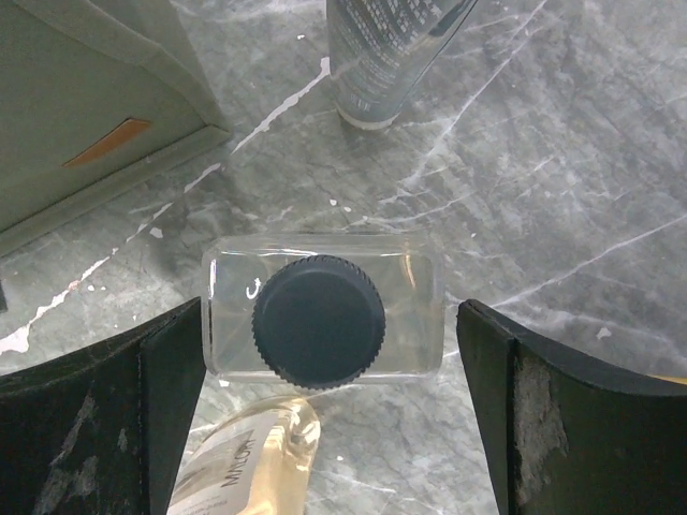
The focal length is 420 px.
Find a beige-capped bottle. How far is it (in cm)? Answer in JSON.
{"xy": [251, 466], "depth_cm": 20.4}
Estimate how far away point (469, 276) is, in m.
0.289
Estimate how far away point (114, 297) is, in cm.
28.8
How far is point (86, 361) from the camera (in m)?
0.084
